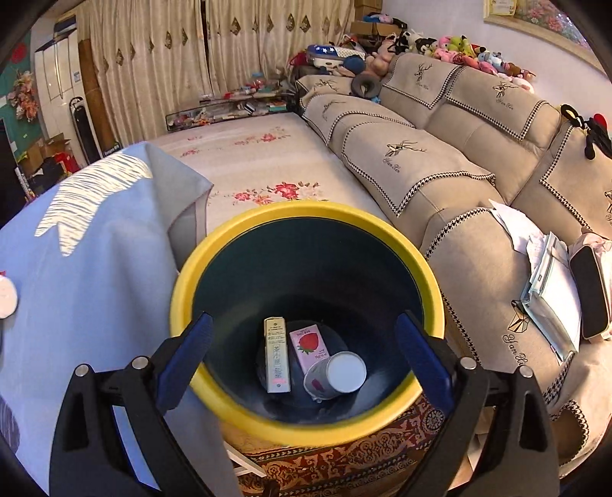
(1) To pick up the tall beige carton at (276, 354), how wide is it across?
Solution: 3.3 centimeters
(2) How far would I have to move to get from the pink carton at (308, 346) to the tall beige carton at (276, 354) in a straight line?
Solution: 6.1 centimeters
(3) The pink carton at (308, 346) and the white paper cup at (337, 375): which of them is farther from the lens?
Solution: The pink carton
